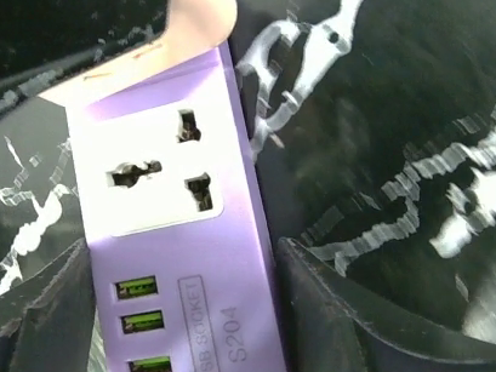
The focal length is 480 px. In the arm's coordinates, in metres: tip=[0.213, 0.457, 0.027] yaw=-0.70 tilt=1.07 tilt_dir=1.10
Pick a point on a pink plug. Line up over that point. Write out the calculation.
Pink plug: at (192, 5)
Spot straight below the gripper: (188, 251)
Error right in the image ≈ 0.024 m
Error up in the image ≈ 0.051 m
Image right, in the arm's axes = (cos(yaw), sin(yaw)) = (cos(-0.70), sin(-0.70)) = (0.765, -0.644)
Image up, in the arm's axes = (-sin(yaw), cos(yaw)) = (0.644, 0.765)
Move = error right × image right + error up × image up = 0.024 × (0.765, -0.644) + 0.051 × (0.644, 0.765) = (0.051, 0.024) m
Target = tip + move = (0.213, 0.457) + (0.051, 0.024) = (0.264, 0.481) m
Distance to move = √(0.051² + 0.024²) = 0.056 m
Lined up before the move (within 0.02 m)? 0.056 ≥ 0.02, so no
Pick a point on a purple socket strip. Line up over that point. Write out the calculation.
Purple socket strip: at (192, 360)
Spot straight below the gripper: (188, 251)
Error right in the image ≈ 0.010 m
Error up in the image ≈ -0.029 m
Image right, in the arm's axes = (cos(yaw), sin(yaw)) = (cos(-0.70), sin(-0.70)) = (0.765, -0.644)
Image up, in the arm's axes = (-sin(yaw), cos(yaw)) = (0.644, 0.765)
Move = error right × image right + error up × image up = 0.010 × (0.765, -0.644) + (-0.029) × (0.644, 0.765) = (-0.011, -0.029) m
Target = tip + move = (0.213, 0.457) + (-0.011, -0.029) = (0.202, 0.428) m
Distance to move = √((-0.011)² + (-0.029)²) = 0.031 m
Lined up before the move (within 0.02 m)? 0.031 ≥ 0.02, so no
